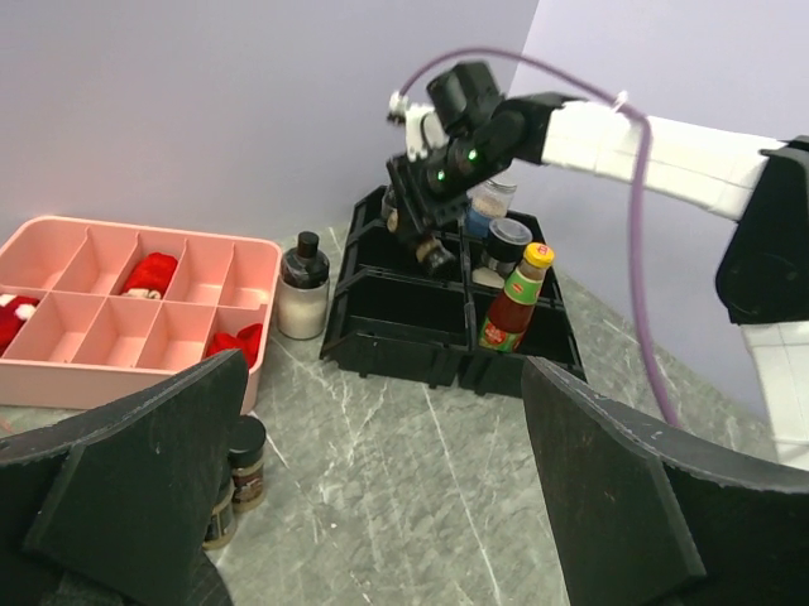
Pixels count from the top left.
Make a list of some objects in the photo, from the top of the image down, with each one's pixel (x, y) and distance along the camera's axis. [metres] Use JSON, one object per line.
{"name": "clear jar black lid", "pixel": [506, 240], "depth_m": 0.671}
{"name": "clear plastic jar", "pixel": [506, 240], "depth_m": 0.671}
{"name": "white bottle black cap", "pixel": [307, 243], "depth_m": 0.573}
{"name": "clear jar black lid", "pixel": [304, 265], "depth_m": 0.585}
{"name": "red cloth", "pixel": [154, 273], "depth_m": 0.601}
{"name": "clear plastic jar", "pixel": [302, 293], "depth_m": 0.601}
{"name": "black storage tray", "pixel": [388, 318], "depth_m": 0.700}
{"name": "red sauce bottle", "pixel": [507, 321], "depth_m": 0.595}
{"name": "red cloth", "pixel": [248, 340], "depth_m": 0.574}
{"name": "pink divided tray", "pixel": [84, 345], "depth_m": 0.504}
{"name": "clear plastic jar", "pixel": [248, 437], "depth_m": 0.416}

